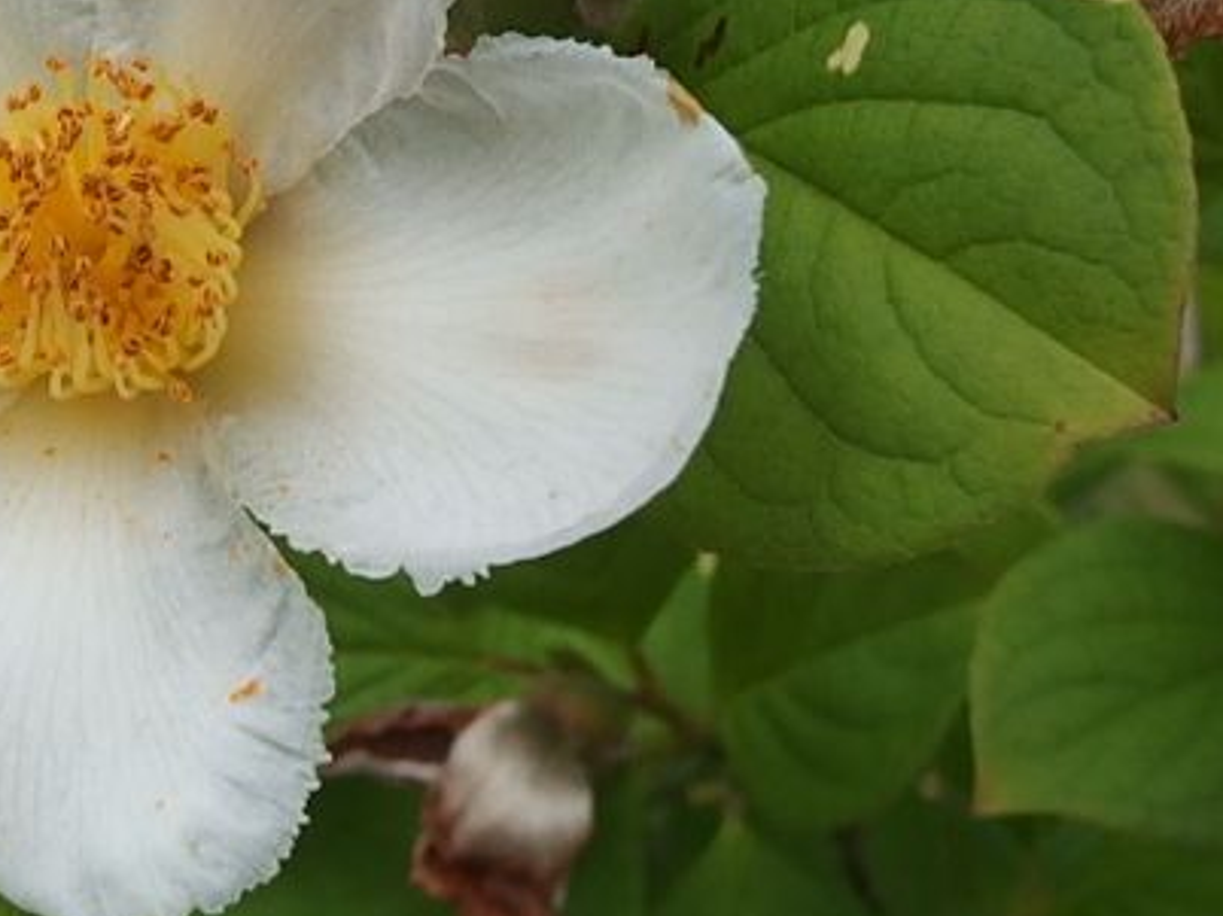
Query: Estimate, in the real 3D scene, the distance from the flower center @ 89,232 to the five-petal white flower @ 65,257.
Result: 0.002 m
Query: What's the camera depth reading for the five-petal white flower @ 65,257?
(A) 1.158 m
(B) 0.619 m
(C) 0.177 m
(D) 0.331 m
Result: C
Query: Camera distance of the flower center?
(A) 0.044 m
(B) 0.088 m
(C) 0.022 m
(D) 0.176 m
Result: D
